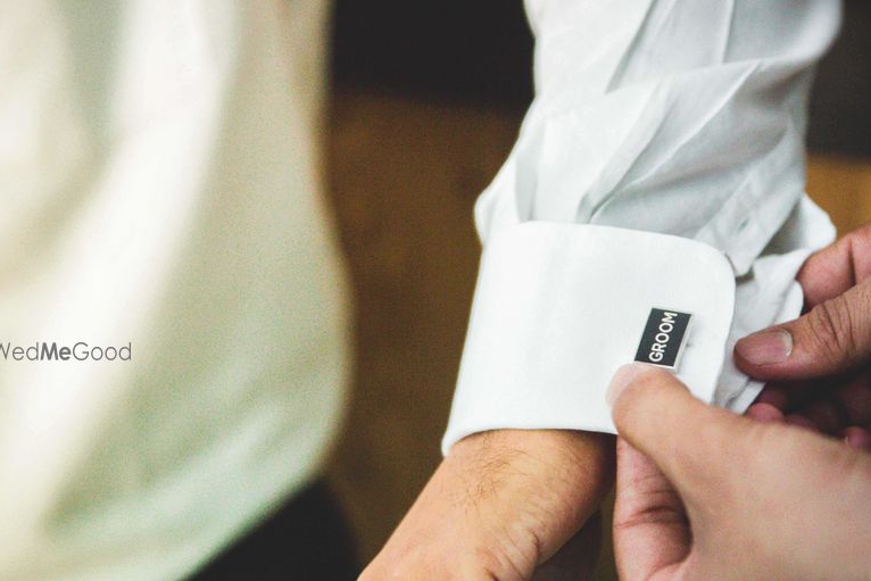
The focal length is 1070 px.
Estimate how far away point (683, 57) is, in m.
0.388
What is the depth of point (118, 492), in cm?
40.3
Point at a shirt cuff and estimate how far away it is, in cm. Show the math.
Position in the image: (586, 324)
Opposite edges: (458, 372), (733, 272)
Span in pixels = sqrt((733 - 458)^2 + (372 - 272)^2) = 293 px
Real span: about 10.5 cm
Depth = focal length * real span / span in pixels = 1070 * 10.5 / 293 = 38.3 cm
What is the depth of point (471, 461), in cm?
38.4
